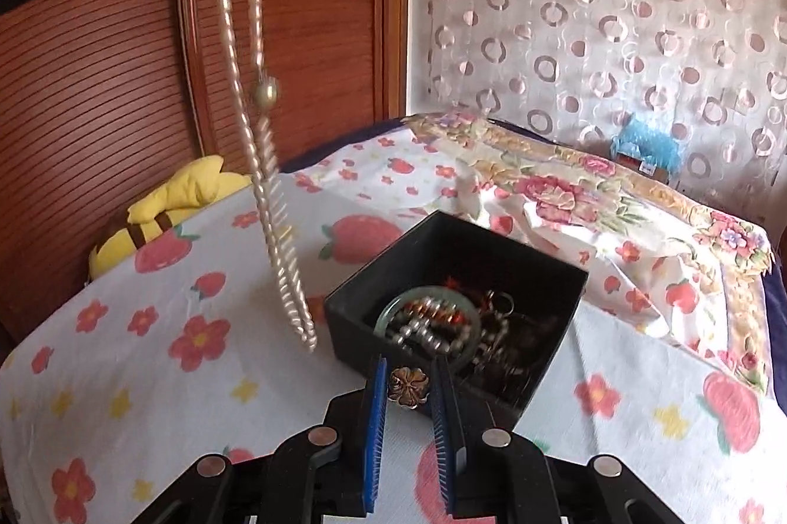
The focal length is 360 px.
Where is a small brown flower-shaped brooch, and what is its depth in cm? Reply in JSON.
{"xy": [409, 384], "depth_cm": 12.6}
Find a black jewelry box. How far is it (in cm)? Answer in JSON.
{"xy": [444, 246], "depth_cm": 28.8}
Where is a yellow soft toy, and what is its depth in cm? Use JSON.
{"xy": [196, 185], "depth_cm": 54.5}
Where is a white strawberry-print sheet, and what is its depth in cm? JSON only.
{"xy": [173, 360], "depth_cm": 23.5}
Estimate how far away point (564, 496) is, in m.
0.06
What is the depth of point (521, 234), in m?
0.81
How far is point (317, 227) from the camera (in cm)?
36.6
